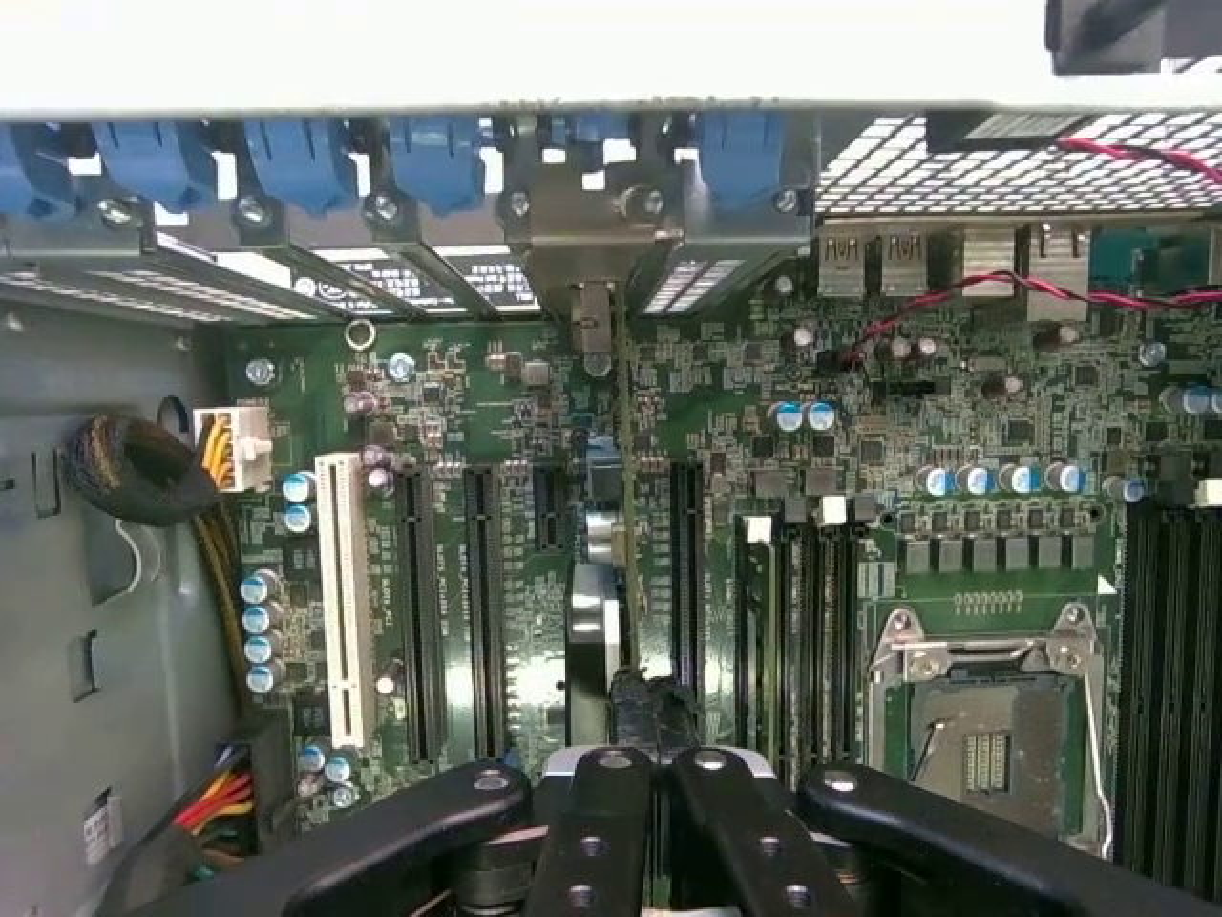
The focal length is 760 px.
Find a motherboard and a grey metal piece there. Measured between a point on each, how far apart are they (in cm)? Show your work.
Motherboard: at (863, 554), depth ≈ 23.3 cm
Grey metal piece there: at (138, 740), depth ≈ 18.8 cm
Difference in the image plane ≈ 20.2 cm
Depth difference = 23.3 - 18.8 = 4.5 cm
Total distance = √(difference in the image plane² + depth difference²) = √(20.2² + 4.5²) = 20.7 cm
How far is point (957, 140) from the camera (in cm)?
9.5
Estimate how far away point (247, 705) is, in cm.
22.8
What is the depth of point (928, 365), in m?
0.228
